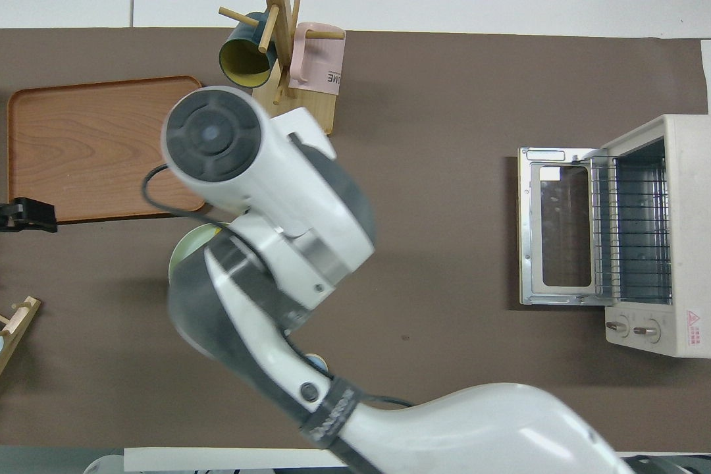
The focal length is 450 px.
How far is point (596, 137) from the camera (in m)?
0.874
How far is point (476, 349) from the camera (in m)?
0.839
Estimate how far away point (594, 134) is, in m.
0.876
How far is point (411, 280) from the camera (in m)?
0.845
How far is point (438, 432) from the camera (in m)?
0.305
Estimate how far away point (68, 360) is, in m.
0.823
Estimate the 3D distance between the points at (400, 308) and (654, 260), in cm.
46.5
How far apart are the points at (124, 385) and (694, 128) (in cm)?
102.0
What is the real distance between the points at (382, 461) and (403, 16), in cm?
83.4
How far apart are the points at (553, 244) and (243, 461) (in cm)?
69.8
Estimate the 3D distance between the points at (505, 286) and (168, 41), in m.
0.802
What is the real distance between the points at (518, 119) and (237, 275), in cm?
75.2
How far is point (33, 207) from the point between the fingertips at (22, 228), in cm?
11.1
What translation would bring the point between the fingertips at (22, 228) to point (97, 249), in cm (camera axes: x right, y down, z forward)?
0.3, 3.6, 20.5
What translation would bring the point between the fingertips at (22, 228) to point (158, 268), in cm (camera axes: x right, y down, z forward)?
11.6, 7.0, 20.7
